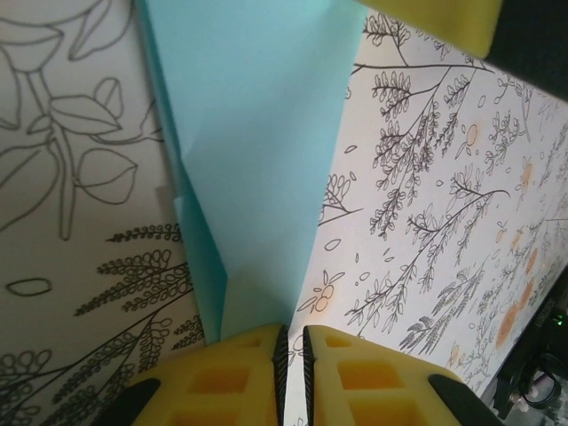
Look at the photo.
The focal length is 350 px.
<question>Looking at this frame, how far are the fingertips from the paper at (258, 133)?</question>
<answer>2.2 in</answer>
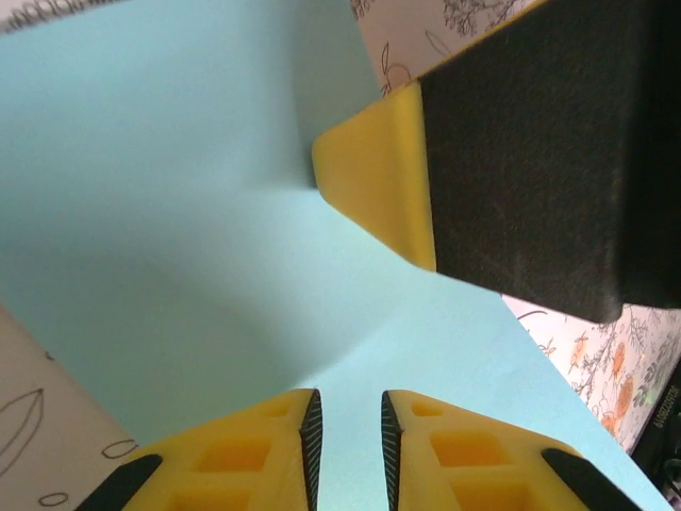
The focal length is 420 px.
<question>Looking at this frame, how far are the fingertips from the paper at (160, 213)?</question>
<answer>2.3 in</answer>
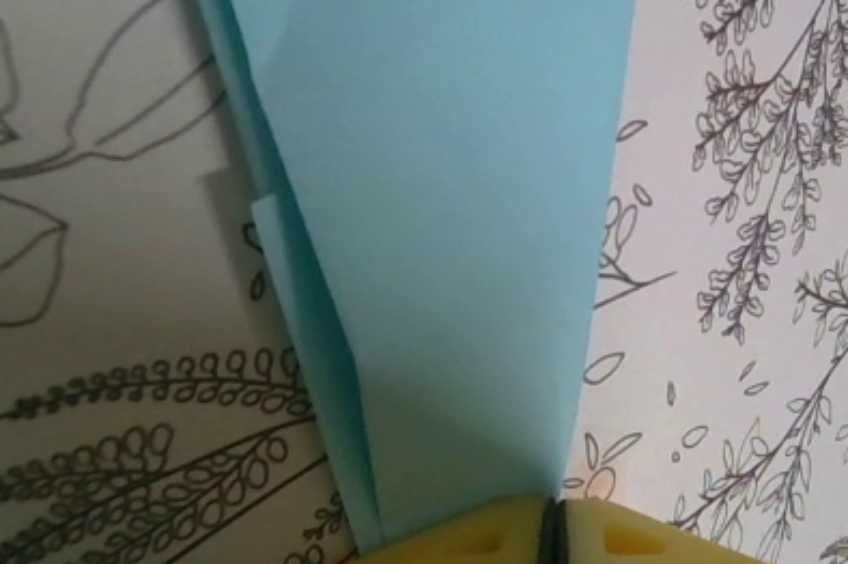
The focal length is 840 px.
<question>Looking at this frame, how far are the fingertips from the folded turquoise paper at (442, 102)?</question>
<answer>2.0 in</answer>
